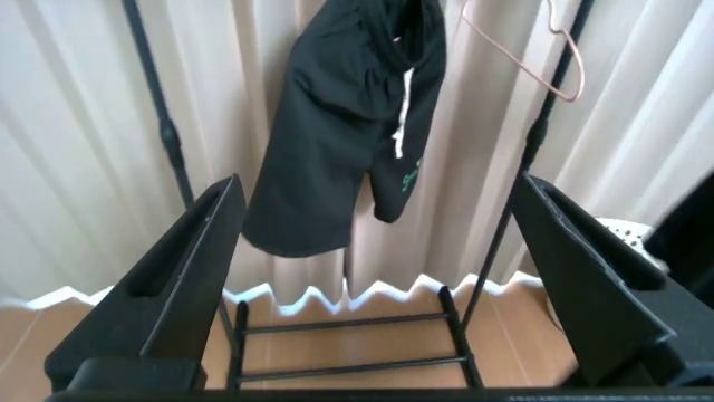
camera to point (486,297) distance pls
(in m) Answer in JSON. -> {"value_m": 1.453}
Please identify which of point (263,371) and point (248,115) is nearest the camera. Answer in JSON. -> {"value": "point (248,115)"}
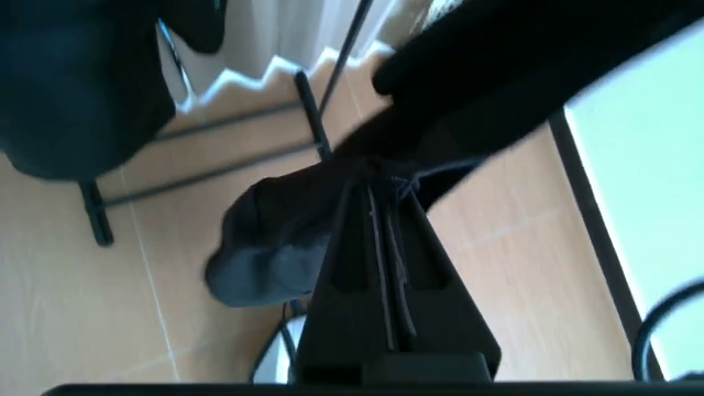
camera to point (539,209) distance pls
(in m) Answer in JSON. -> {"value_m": 1.516}
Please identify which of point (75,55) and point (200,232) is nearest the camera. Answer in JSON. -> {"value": "point (75,55)"}
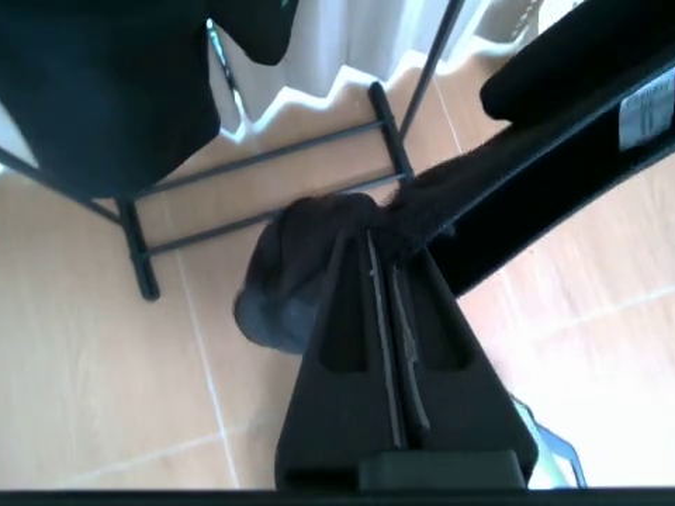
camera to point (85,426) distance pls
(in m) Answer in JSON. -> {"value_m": 1.173}
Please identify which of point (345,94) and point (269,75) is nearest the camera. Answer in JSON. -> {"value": "point (269,75)"}
